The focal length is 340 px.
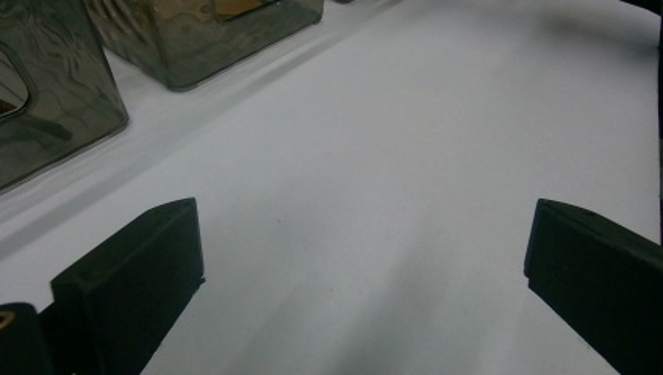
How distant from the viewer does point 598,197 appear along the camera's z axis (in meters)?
0.196

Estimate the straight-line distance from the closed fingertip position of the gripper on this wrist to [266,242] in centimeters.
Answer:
5.6

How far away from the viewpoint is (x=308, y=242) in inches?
6.02

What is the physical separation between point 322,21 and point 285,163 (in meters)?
0.166

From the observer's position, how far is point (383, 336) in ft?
0.433

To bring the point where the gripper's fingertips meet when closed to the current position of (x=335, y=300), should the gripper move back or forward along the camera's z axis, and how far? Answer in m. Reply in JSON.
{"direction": "forward", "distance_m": 0.025}

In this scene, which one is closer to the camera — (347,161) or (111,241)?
(111,241)

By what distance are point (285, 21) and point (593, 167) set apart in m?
0.229

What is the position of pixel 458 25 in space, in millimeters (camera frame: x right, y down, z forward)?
(119, -152, 317)

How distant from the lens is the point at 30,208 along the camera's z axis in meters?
0.145

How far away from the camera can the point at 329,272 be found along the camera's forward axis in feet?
0.477

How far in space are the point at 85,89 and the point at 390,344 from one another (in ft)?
0.563

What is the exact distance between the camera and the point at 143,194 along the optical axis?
0.516 feet

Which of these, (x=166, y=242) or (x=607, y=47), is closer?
(x=166, y=242)

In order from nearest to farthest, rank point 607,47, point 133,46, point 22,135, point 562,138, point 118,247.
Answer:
point 118,247 < point 22,135 < point 133,46 < point 562,138 < point 607,47

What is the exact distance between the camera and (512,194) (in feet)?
0.618

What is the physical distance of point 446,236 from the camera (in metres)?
0.165

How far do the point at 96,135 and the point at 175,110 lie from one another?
0.140 feet

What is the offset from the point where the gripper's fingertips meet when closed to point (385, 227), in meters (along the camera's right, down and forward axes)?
(0.016, 0.012, 0.050)

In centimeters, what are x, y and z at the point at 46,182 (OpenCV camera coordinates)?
(-13.1, -0.3, 15.4)

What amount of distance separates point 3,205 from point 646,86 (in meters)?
0.442

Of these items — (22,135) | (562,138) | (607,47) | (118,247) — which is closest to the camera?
(118,247)

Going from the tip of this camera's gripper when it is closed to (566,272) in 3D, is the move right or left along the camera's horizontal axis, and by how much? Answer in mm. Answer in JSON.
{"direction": "right", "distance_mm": 41}

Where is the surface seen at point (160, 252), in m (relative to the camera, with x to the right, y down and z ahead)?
(-0.036, 0.014, 0.071)

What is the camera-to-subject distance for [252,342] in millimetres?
124

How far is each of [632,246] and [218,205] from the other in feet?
0.478

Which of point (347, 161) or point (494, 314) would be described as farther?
point (347, 161)
